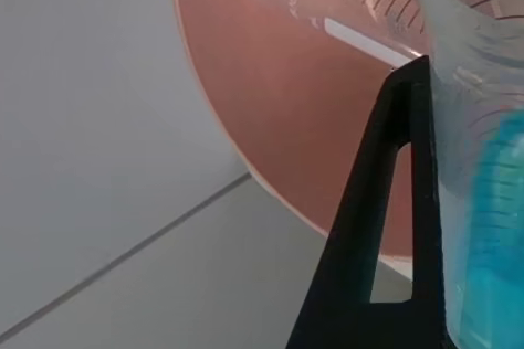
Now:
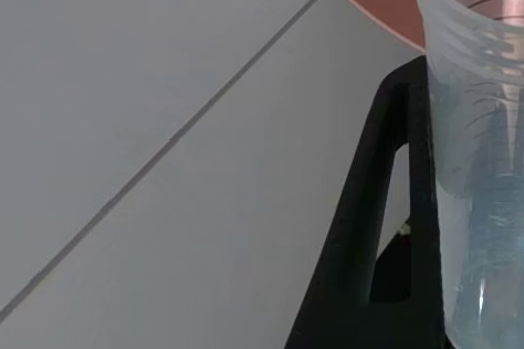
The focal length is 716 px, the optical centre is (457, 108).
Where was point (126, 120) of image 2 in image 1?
out of view
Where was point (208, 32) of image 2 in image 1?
[99, 214]
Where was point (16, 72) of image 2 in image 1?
out of view
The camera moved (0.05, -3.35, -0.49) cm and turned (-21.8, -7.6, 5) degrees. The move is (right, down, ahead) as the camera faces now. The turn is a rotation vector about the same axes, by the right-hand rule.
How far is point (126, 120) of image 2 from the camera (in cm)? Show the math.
In image 1: out of view, so can't triangulate
Depth ≈ 35.4 cm
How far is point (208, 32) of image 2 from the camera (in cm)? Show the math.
In image 1: (99, 214)
Lens distortion: small
Corrected for the turn = (99, 214) rotated by (21.8, 7.6, -5) degrees = (207, -35)
Shift in y = -35 - 32 = -67 px
Pixels from centre = -35 - 108 = -143 px
Depth = (focal length * move down - pixels from centre * move ahead) / shift = (716 * (-3.35) - (-143) * (-0.49)) / (-67) = (-2398.6 - 70.07) / (-67) = -2468.67 / (-67) = 36.8 cm
